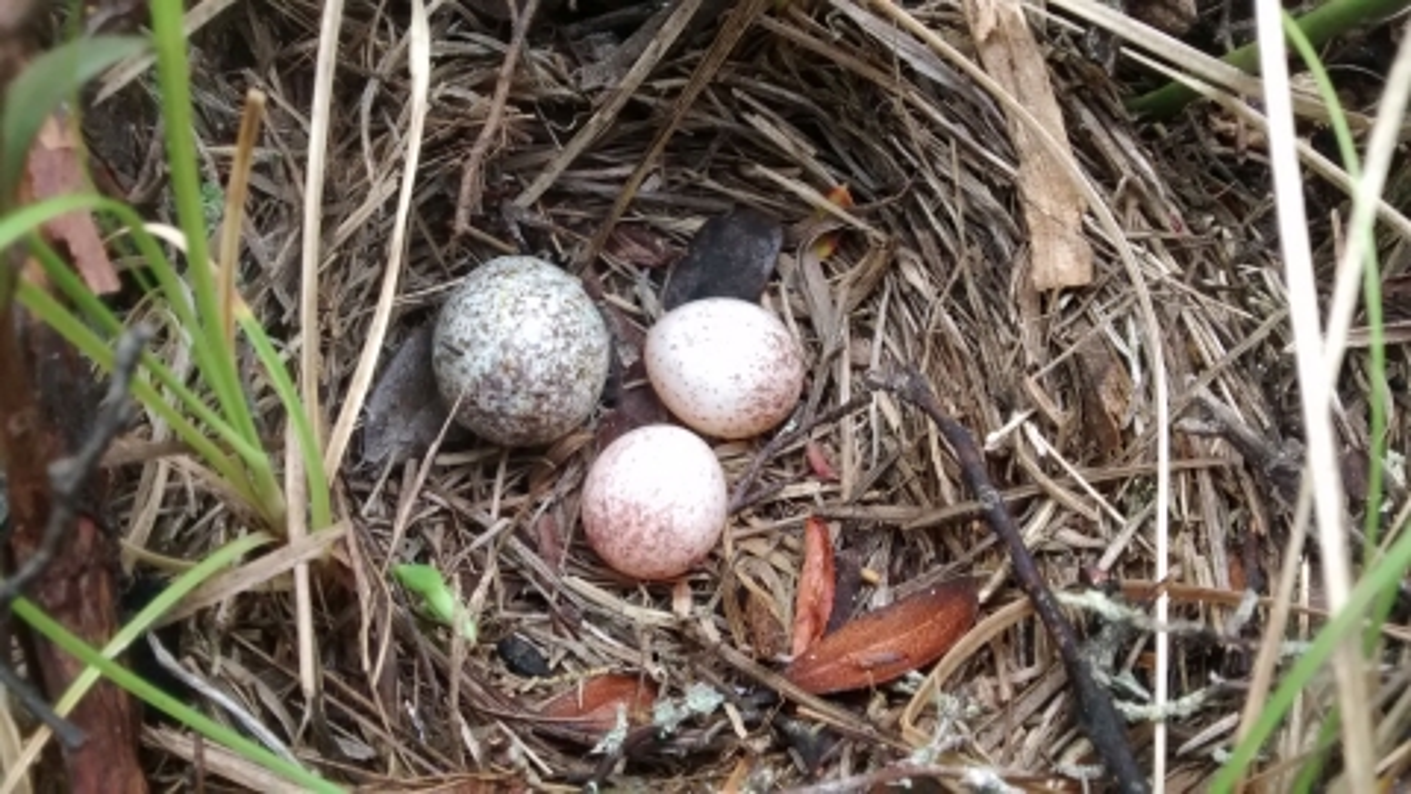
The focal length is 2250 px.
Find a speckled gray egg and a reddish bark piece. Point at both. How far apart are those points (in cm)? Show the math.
Speckled gray egg: pixel (521, 351), depth ≈ 22.4 cm
Reddish bark piece: pixel (889, 639), depth ≈ 21.9 cm
Offset in the image plane ≈ 4.6 cm
Depth offset = 22.4 - 21.9 = 0.5 cm
Total distance = √(offset in the image plane² + depth offset²) = √(4.6² + 0.5²) = 4.6 cm
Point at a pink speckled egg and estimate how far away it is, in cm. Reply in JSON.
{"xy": [724, 366], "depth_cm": 23.0}
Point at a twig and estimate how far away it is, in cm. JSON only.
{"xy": [780, 445], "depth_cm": 23.8}
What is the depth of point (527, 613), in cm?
22.9
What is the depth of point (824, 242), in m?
0.247
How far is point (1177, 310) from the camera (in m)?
0.220
